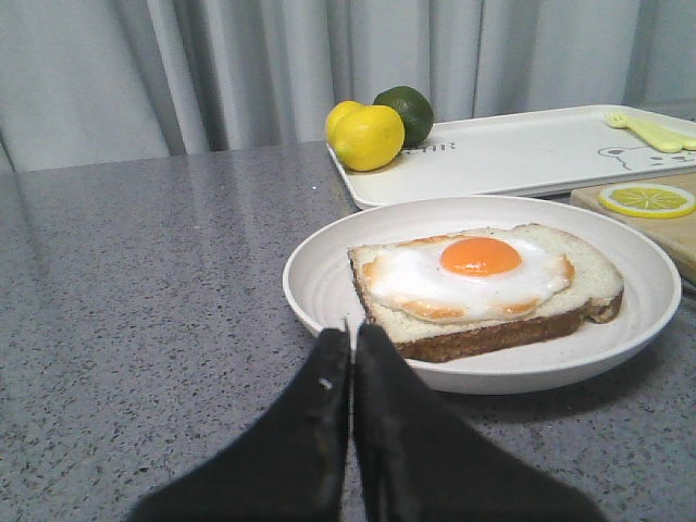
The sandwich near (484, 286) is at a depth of 26.3 cm.
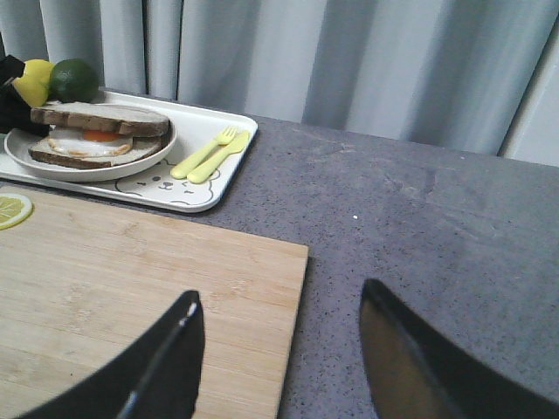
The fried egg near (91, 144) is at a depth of 51.6 cm.
